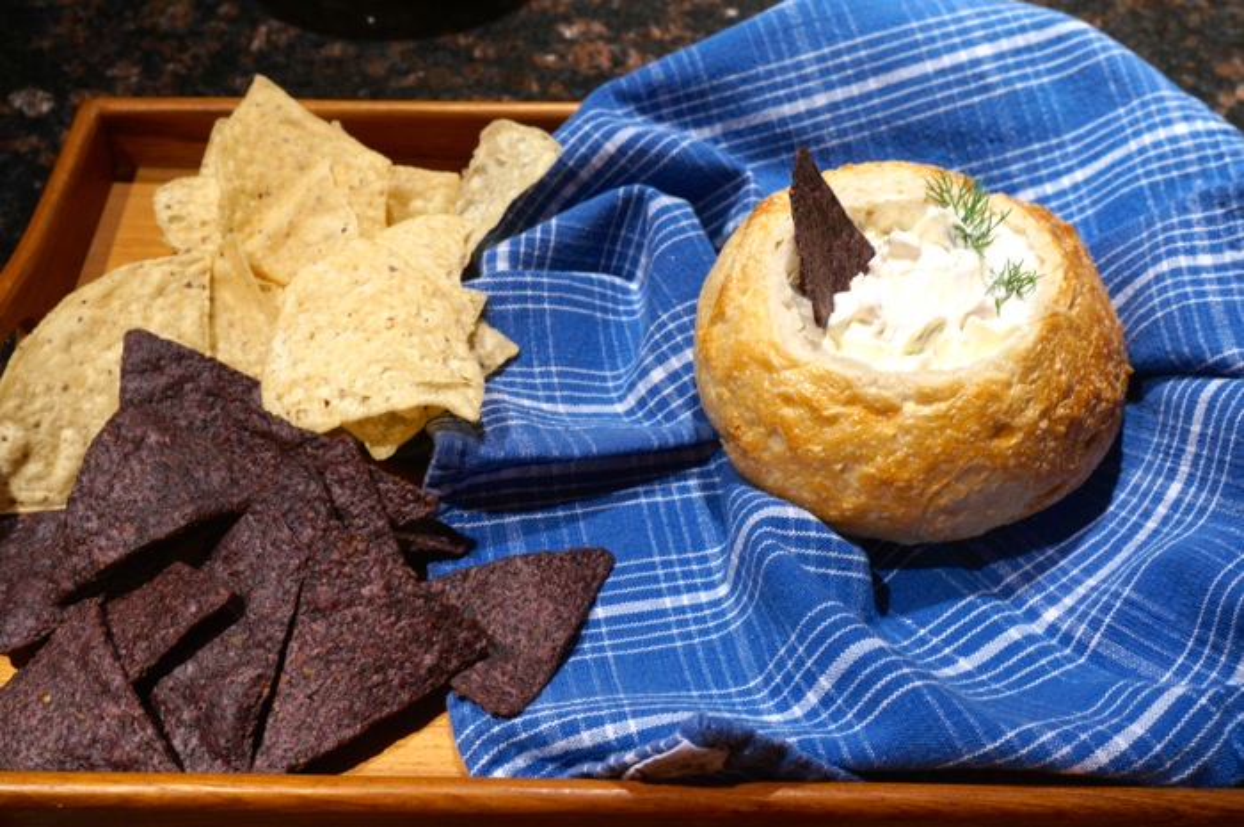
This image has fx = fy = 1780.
I want to know how far the blue corn tortilla chip at 255,637 is from the camera. Give it in cm. -> roughly 47.6cm
distance camera the golden brown bread crust
Give it in cm. -> roughly 47.1cm
In this image, is the yellow tortilla chip at 370,342 over 20cm away from the camera? -> yes
Find the distance between point 784,31 and the camera. Give it in cm. -> roughly 59.3cm
Would you say point 1049,342 sits under 20cm away from the camera? -> no
Is it the case that point 1084,100 is closer to the camera than point 1058,676? -> no
